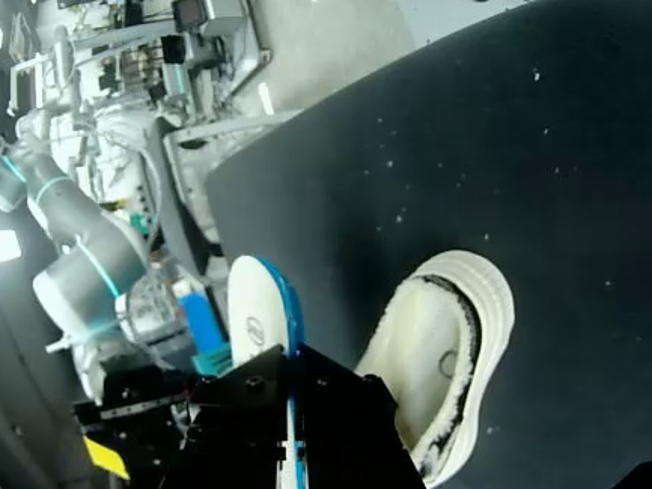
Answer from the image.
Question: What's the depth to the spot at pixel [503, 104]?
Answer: About 14.3 centimeters

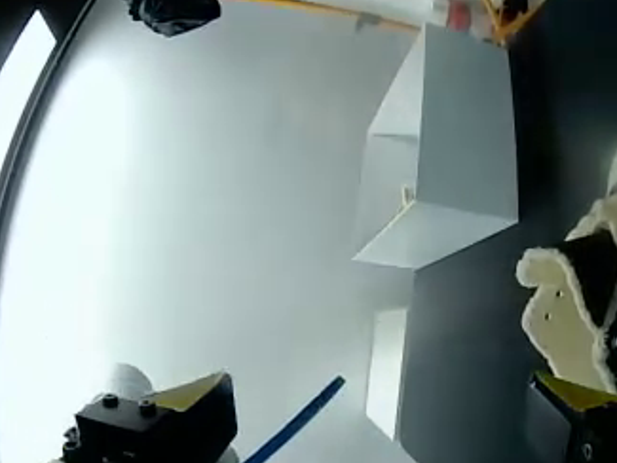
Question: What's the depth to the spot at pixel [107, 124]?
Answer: About 177.2 centimeters

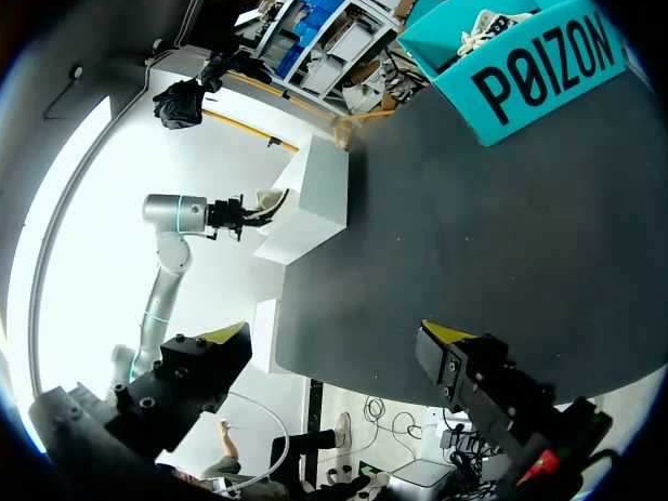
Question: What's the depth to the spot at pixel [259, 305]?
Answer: About 154.6 centimeters

